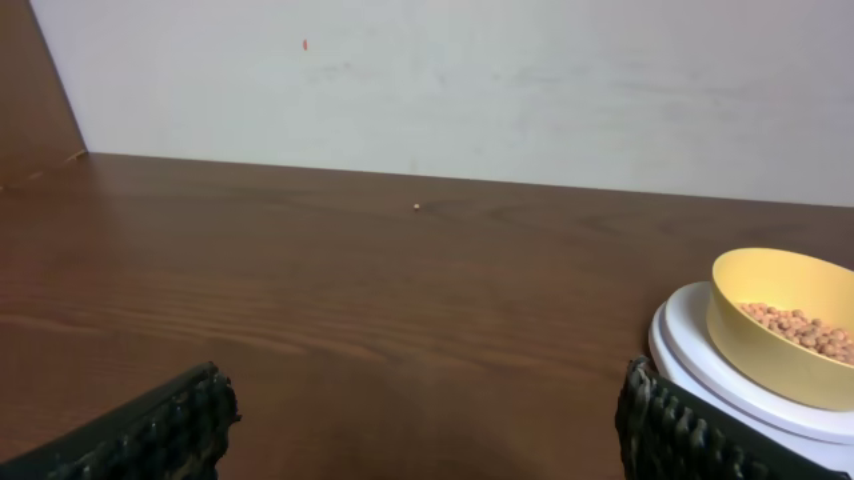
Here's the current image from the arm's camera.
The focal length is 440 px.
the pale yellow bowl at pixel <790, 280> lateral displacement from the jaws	right: 262 millimetres
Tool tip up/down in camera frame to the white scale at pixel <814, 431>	down
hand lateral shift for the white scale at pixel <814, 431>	right: 219 millimetres
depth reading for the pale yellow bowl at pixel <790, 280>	311 millimetres
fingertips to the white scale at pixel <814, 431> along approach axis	102 millimetres
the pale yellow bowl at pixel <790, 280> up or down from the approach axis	down
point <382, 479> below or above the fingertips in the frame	below
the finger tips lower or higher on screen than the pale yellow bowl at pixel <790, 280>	lower
